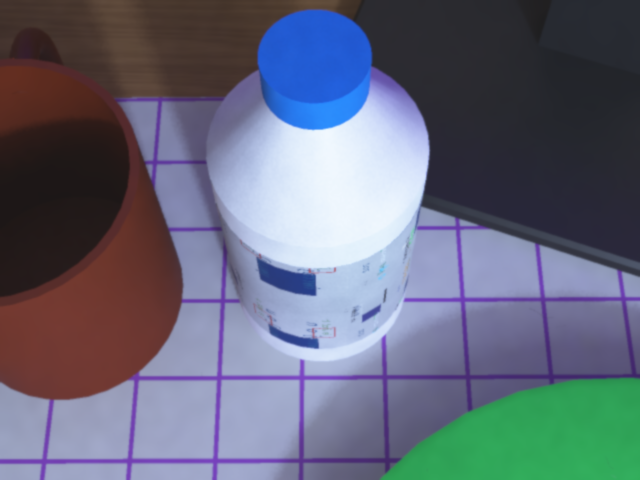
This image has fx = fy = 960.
The camera sees the spot at x=249, y=458 at a depth of 36.1 centimetres.
The straight-line distance between the bottle near x=318, y=188 and the mug near x=64, y=221 is 16.7 centimetres.
The 3D distance between the spot at x=249, y=458 and the spot at x=133, y=176 comes to 12.2 centimetres.
The mug near x=64, y=221 sits 40.0 centimetres from the camera.
The depth of the spot at x=272, y=95 is 25.2 centimetres.
The bottle near x=318, y=188 is at a depth of 27.1 centimetres.
A string stretched from the spot at x=272, y=95 to the spot at x=110, y=47 would measure 21.4 centimetres.
